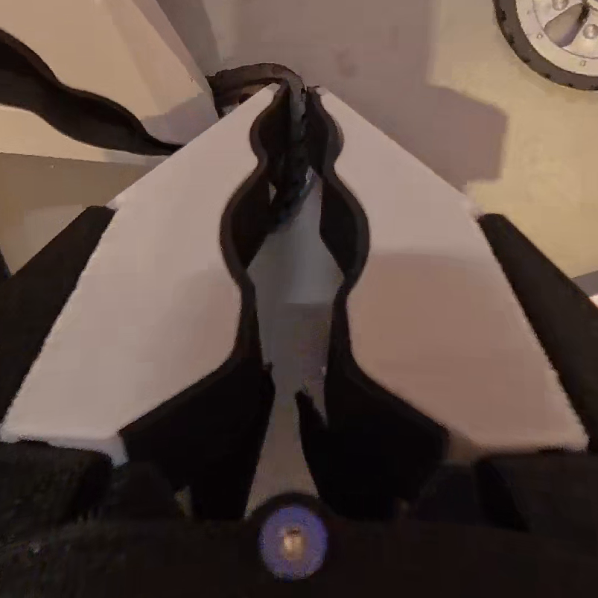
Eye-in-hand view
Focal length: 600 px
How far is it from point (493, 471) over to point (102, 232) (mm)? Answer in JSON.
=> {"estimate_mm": 61}
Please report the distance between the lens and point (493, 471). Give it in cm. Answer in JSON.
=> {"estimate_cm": 6.7}
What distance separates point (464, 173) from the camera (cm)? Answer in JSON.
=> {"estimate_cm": 15.1}
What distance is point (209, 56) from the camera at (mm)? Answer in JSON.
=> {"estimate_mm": 150}
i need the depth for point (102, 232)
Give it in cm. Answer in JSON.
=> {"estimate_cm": 9.0}
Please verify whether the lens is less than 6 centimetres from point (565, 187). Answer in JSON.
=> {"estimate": false}
